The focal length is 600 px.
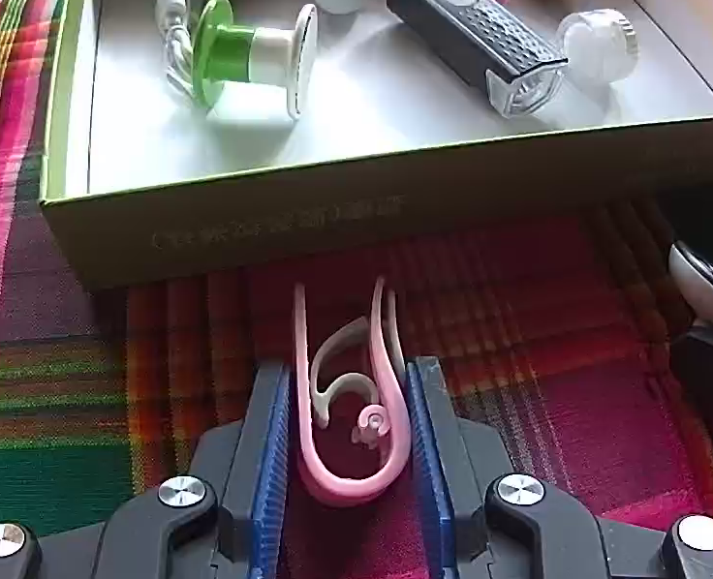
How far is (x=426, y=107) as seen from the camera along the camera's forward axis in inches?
7.20

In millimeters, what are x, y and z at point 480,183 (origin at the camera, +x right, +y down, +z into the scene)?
(30, -25, 141)

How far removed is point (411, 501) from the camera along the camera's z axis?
124mm

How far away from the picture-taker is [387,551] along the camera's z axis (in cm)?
11.8

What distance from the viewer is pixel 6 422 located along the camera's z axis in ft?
0.400

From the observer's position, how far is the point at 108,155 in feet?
0.528

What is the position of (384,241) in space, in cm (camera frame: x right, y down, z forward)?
(0.7, -1.2, 15.2)

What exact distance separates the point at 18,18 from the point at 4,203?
0.324 feet

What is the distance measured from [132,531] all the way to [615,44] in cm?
19.7

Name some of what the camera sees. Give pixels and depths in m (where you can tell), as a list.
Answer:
- pink U-shaped clip [346, 428]
- green spool [249, 50]: 0.155 m
- bike light [477, 36]: 0.170 m
- shallow green-rimmed box [394, 186]: 0.133 m

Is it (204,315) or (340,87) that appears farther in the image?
(340,87)

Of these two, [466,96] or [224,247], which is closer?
[224,247]

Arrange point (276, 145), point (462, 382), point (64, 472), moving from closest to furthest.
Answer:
point (64, 472) < point (462, 382) < point (276, 145)

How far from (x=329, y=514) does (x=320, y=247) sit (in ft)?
0.211

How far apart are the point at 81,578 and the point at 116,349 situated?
0.076 m

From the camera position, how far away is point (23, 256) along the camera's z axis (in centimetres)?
14.4

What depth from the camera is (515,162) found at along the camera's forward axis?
136 millimetres

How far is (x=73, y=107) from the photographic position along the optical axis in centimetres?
14.4
